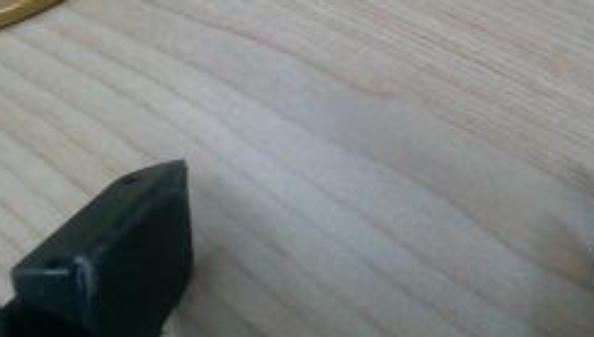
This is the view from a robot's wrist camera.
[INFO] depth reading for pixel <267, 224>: 107 millimetres
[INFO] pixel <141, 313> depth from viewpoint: 75 millimetres
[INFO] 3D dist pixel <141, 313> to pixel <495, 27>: 103 millimetres
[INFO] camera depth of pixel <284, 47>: 128 millimetres
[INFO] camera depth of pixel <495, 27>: 126 millimetres
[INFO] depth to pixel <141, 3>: 139 millimetres
